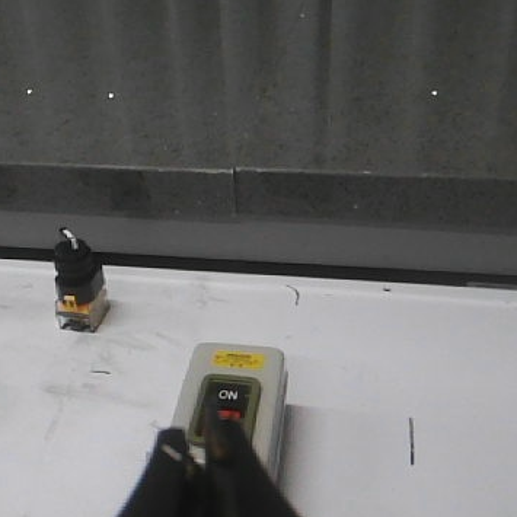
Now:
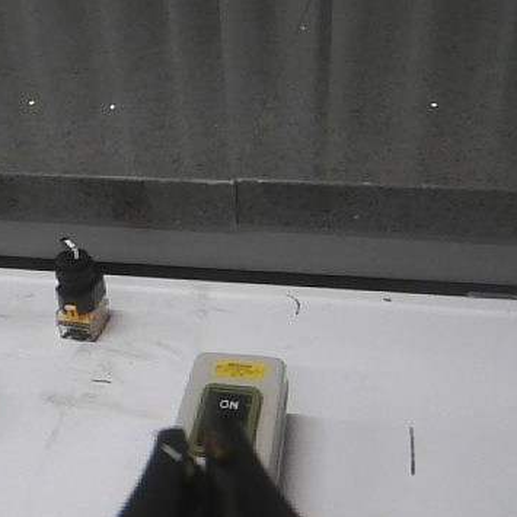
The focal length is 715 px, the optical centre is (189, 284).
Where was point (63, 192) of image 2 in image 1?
[61, 182]
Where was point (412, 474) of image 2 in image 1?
[412, 464]
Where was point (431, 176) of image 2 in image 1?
[431, 166]
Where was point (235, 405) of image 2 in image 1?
[234, 395]
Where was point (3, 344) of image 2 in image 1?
[2, 335]
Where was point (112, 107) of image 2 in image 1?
[111, 95]
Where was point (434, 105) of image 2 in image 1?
[435, 93]
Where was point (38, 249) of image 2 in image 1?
[37, 240]
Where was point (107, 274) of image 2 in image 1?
[105, 264]
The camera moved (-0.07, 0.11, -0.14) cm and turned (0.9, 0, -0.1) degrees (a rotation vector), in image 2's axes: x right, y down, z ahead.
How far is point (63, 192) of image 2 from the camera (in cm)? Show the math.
Same point in image 1: (61, 182)
Lens distortion: small
Without the rotation = (61, 182) rotated by (-0.9, 0, 0.1) degrees = (61, 193)
Parallax in x = 61 - 63 = -2 px, too small to triangulate
Depth ≈ 56.5 cm
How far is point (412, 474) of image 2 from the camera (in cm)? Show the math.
Same point in image 1: (412, 464)
Lens distortion: small
Without the rotation = (412, 464) rotated by (-0.9, 0, 0.1) degrees = (413, 476)
Parallax in y = 476 - 474 = 2 px, too small to triangulate
Depth ≈ 41.2 cm
